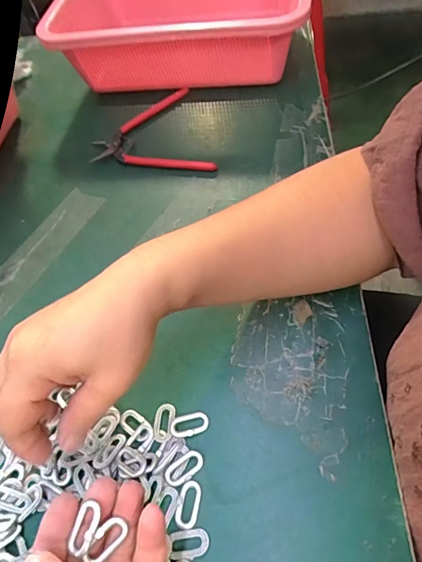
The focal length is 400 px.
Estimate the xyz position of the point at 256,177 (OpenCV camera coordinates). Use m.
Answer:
(0.046, -0.105, 0.401)

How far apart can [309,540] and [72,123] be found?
1.602 feet

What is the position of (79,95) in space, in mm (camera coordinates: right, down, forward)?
(-167, -238, 524)

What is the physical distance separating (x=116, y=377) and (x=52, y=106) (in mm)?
435

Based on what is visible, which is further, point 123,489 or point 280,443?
point 280,443

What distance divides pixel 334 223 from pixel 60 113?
1.323 ft

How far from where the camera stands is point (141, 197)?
405mm

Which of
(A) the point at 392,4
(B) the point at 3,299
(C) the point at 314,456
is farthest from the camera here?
(A) the point at 392,4

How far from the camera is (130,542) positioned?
0.714ft

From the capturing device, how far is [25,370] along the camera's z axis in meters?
0.204

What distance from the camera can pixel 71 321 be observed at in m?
0.213

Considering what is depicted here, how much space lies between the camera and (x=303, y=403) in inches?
10.85

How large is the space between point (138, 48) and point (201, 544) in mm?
451

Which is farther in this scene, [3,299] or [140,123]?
[140,123]

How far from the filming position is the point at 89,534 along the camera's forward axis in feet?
0.691

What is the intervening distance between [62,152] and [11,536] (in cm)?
37.2

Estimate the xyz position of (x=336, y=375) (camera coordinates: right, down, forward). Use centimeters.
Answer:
(9.0, 6.8, 28.2)

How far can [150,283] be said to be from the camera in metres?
0.226

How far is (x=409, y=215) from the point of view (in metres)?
0.239

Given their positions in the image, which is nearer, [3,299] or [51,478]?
[51,478]

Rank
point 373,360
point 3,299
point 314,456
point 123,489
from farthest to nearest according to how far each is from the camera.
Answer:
point 3,299 → point 373,360 → point 314,456 → point 123,489

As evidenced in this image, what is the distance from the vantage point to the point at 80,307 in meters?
0.218

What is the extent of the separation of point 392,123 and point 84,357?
0.757 ft
